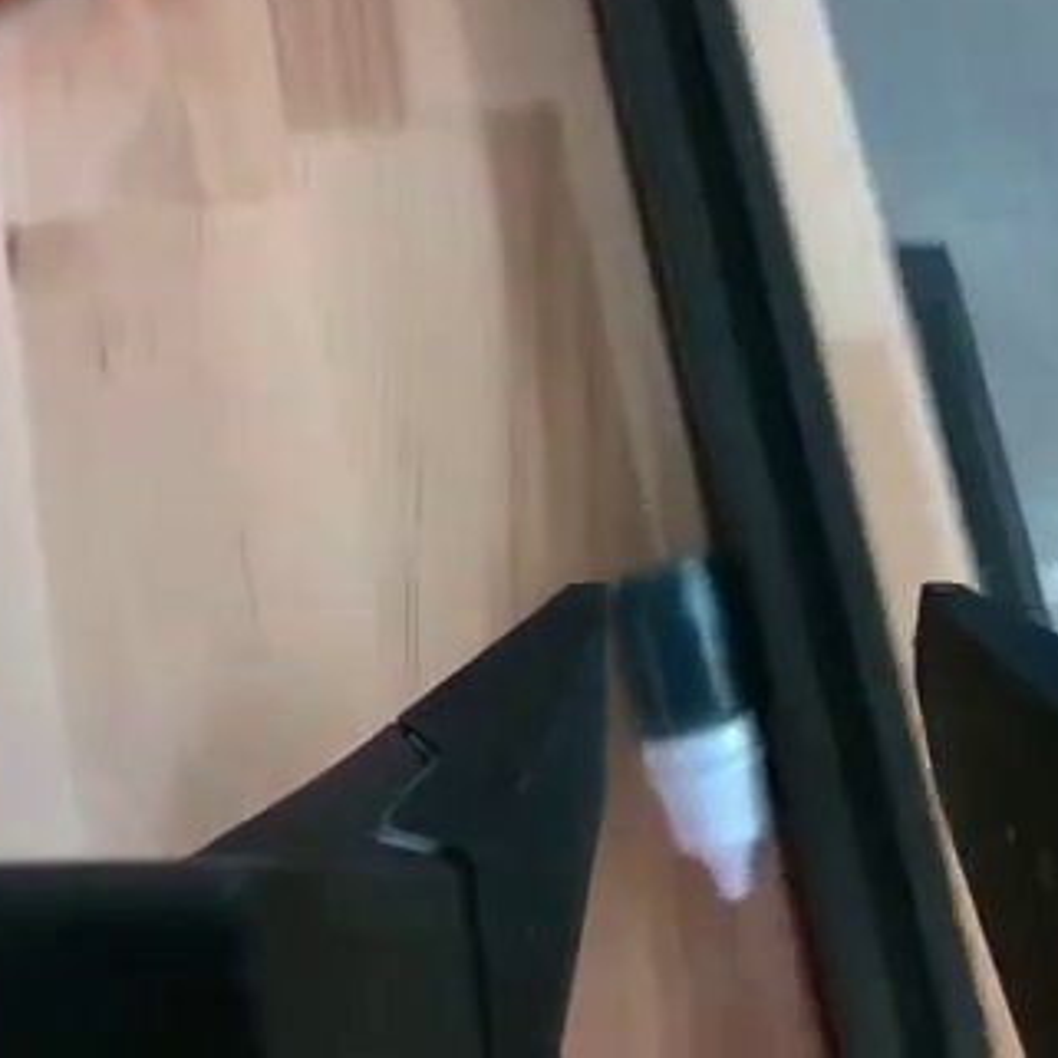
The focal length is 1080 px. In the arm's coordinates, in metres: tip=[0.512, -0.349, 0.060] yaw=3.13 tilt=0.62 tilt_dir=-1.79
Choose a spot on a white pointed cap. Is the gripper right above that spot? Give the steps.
White pointed cap: at (697, 749)
Spot straight below the gripper: (711, 667)
Offset right in the image ≈ -0.002 m
Offset up in the image ≈ -0.012 m
Image right, in the arm's axes = (cos(yaw), sin(yaw)) = (cos(3.13), sin(3.13)) = (-1.000, 0.012)
Image up, in the arm's axes = (-sin(yaw), cos(yaw)) = (-0.012, -1.000)
Move = offset right × image right + offset up × image up = -0.002 × (-1.000, 0.012) + (-0.012) × (-0.012, -1.000) = (0.002, 0.012) m
Target = tip + move = (0.512, -0.349) + (0.002, 0.012) = (0.514, -0.337) m
Distance to move = √(0.002² + 0.012²) = 0.012 m
Lined up (within 0.02 m)? 0.012 < 0.02, so yes
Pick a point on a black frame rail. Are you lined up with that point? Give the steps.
Black frame rail: at (739, 466)
Spot straight below the gripper: (711, 667)
Offset right in the image ≈ 0.005 m
Offset up in the image ≈ 0.029 m
Image right, in the arm's axes = (cos(yaw), sin(yaw)) = (cos(3.13), sin(3.13)) = (-1.000, 0.012)
Image up, in the arm's axes = (-sin(yaw), cos(yaw)) = (-0.012, -1.000)
Move = offset right × image right + offset up × image up = 0.005 × (-1.000, 0.012) + 0.029 × (-0.012, -1.000) = (-0.005, -0.029) m
Target = tip + move = (0.512, -0.349) + (-0.005, -0.029) = (0.507, -0.378) m
Distance to move = √((-0.005)² + (-0.029)²) = 0.029 m
Lined up (within 0.02 m)? 0.029 ≥ 0.02, so no
